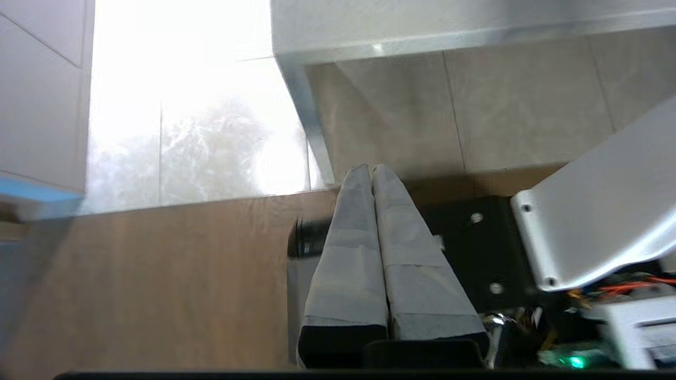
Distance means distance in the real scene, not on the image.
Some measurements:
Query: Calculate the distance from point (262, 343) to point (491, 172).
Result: roughly 1.08 meters
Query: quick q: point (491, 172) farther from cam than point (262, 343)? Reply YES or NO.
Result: YES
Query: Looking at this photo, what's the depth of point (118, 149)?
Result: roughly 1.44 meters
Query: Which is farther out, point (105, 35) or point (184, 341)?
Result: point (105, 35)
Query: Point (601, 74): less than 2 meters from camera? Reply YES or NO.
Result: YES
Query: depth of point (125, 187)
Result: roughly 1.40 meters
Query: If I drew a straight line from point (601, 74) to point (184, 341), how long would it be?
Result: roughly 1.95 meters
